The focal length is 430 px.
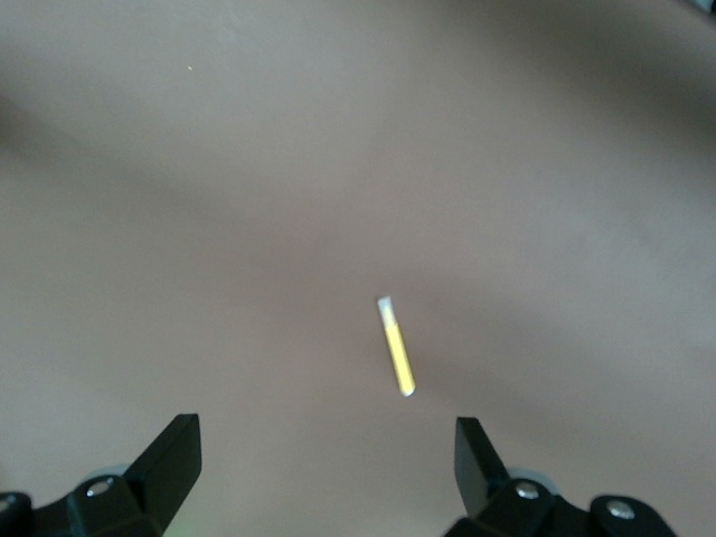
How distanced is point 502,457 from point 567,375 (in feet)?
0.470

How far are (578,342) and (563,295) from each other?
2.64 inches

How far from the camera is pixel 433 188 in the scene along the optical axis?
0.497 metres

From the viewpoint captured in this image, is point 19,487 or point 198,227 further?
point 19,487

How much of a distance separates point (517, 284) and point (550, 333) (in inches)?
3.11

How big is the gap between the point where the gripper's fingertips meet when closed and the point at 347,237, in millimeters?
366

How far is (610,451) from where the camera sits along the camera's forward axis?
57.4cm

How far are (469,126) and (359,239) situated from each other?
0.580 ft

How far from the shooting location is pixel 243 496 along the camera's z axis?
62.2cm

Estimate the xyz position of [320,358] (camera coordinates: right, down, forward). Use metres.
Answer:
(-0.052, 0.114, 0.558)

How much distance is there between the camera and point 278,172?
50.1 cm

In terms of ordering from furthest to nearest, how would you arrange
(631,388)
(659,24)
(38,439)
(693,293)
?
(38,439) → (631,388) → (693,293) → (659,24)

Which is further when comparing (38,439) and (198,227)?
(38,439)

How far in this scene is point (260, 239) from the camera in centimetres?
52.2

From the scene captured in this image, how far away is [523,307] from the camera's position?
0.528 m

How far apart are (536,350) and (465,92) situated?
12.67 inches

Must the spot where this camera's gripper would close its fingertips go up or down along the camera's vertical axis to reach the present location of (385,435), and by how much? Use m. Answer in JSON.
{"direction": "down", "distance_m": 0.164}

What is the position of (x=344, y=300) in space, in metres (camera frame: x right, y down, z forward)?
(-0.021, 0.037, 0.536)

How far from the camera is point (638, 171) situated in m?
0.482

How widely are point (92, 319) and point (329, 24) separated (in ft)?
1.530

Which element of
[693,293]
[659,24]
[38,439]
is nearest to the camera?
[659,24]

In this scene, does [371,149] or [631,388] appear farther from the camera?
[631,388]

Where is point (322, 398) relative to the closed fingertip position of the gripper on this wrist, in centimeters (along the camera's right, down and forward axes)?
(-4.0, 11.1, 41.0)

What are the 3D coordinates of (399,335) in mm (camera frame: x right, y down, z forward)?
(49, 81, 541)

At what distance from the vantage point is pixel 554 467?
22.98 inches

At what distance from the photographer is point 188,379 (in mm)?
576

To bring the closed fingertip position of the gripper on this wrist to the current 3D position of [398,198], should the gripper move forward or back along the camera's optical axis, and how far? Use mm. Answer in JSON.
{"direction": "forward", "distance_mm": 337}
